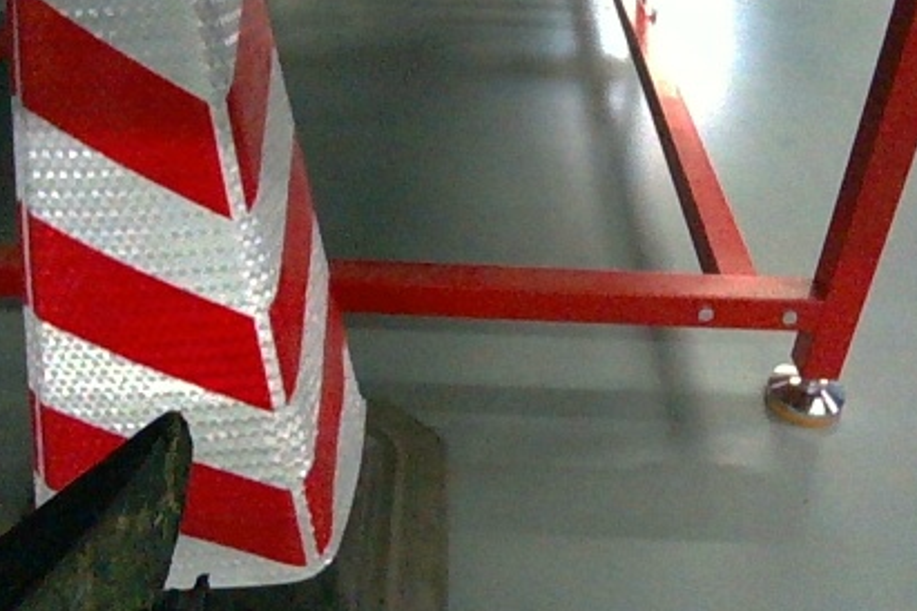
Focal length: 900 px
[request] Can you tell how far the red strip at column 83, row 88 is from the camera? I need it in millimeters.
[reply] 468
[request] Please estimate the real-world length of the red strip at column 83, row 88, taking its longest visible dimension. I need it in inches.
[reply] 4.8
